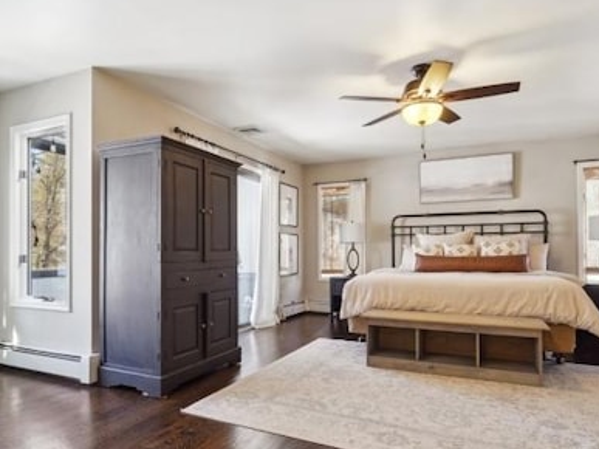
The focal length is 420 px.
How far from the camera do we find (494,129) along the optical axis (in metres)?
5.43

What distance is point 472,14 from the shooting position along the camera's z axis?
110 inches

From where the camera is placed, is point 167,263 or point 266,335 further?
point 266,335

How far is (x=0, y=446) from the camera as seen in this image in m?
2.14

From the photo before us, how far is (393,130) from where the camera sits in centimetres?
543

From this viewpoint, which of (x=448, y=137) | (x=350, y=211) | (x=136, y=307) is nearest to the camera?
(x=136, y=307)

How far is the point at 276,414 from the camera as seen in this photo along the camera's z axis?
2614 mm

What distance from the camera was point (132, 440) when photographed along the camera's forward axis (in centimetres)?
223

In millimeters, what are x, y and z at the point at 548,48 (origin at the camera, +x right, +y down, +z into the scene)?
(1858, -1299, 3308)

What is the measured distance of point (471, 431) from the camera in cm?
239

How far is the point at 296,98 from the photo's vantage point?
4263mm

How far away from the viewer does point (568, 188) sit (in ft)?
19.0

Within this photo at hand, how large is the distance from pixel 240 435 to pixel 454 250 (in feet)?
12.9

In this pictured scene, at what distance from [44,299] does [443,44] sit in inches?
156

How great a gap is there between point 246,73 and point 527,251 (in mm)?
3953

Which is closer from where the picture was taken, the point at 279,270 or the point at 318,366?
the point at 318,366

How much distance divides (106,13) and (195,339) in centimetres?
245

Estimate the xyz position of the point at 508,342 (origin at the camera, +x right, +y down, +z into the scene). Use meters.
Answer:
(1.81, 1.04, 3.60)

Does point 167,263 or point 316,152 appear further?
point 316,152

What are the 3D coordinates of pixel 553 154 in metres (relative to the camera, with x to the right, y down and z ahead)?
(3.45, -0.93, 5.91)

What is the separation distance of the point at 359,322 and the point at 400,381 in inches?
34.4

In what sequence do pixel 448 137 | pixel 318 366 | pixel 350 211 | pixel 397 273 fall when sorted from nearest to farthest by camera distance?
pixel 318 366, pixel 397 273, pixel 448 137, pixel 350 211

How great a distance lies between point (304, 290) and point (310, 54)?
464 cm
